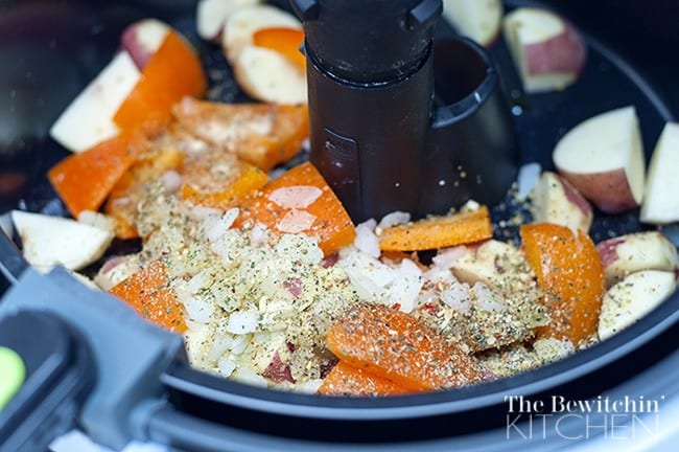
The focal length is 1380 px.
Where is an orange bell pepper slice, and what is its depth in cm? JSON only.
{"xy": [566, 278], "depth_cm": 50.9}
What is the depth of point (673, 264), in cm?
52.7
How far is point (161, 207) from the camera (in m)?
0.535
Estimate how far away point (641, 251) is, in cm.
52.5
